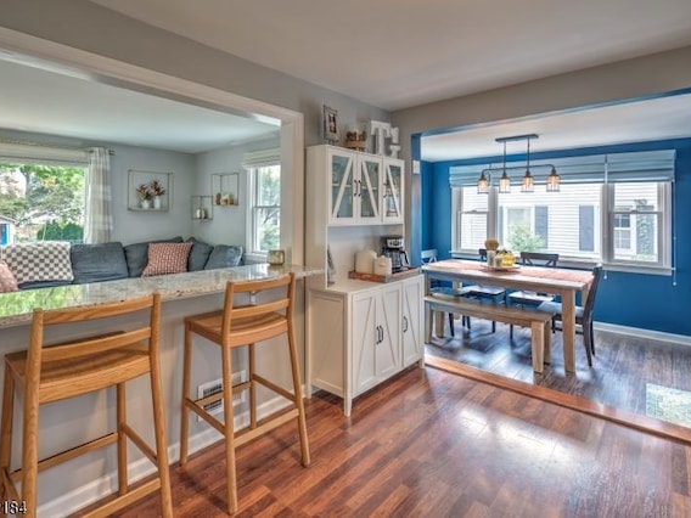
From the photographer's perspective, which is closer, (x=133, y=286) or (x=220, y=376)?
(x=133, y=286)

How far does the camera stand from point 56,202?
200 inches

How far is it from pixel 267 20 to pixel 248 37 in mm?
223

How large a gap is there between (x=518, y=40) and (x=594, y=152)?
3.49 m

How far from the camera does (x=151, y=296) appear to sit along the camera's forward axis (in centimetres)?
153

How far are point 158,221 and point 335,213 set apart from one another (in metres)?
4.15

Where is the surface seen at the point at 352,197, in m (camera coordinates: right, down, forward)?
(0.05, -0.45, 2.89)

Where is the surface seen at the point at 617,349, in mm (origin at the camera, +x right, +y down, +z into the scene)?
(2886, 962, 4135)

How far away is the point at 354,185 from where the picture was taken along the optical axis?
2.89 meters

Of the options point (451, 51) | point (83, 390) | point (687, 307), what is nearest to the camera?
point (83, 390)

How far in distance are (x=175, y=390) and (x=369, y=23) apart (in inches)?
86.7

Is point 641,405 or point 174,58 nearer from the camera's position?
point 174,58

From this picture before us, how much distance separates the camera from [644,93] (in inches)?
93.1

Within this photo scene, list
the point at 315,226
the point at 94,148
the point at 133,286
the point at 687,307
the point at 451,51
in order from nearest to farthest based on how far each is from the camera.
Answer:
1. the point at 133,286
2. the point at 451,51
3. the point at 315,226
4. the point at 687,307
5. the point at 94,148

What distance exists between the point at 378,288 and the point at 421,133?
1452 mm

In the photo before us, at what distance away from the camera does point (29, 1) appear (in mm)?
1652

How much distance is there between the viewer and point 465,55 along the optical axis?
2.37m

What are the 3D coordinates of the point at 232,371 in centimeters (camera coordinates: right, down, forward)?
(-69, 69, 242)

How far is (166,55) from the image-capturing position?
6.81 ft

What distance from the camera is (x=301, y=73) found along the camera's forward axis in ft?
8.79

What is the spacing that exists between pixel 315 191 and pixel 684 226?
4337mm

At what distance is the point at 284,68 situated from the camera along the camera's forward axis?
259cm

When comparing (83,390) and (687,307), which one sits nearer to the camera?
(83,390)
